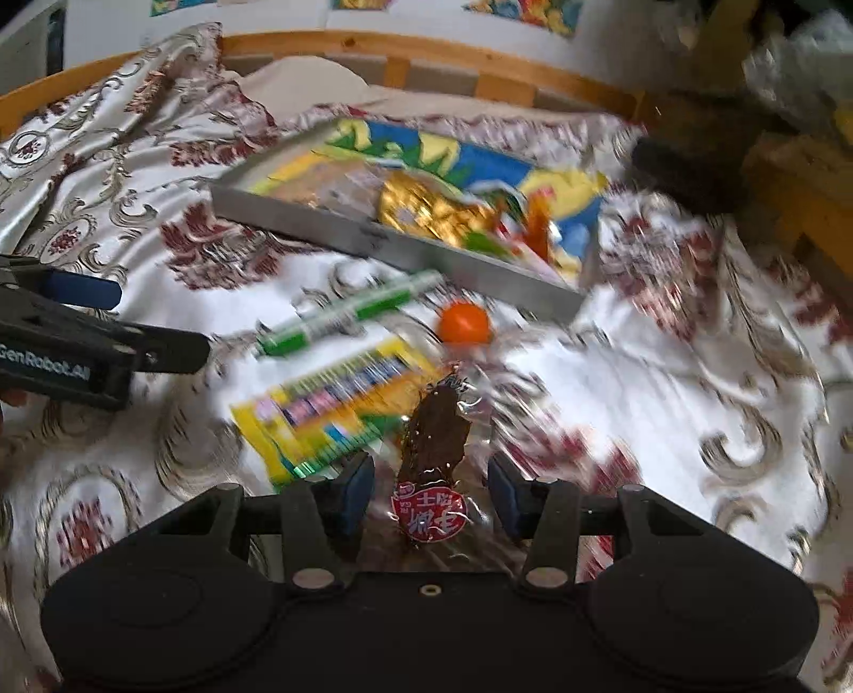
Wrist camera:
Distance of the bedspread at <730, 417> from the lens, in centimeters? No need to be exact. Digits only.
19
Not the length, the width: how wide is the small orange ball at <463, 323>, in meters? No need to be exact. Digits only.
0.03
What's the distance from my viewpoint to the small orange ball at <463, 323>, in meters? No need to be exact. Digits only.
0.24
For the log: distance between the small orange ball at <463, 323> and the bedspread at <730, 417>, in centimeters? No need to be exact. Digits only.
18
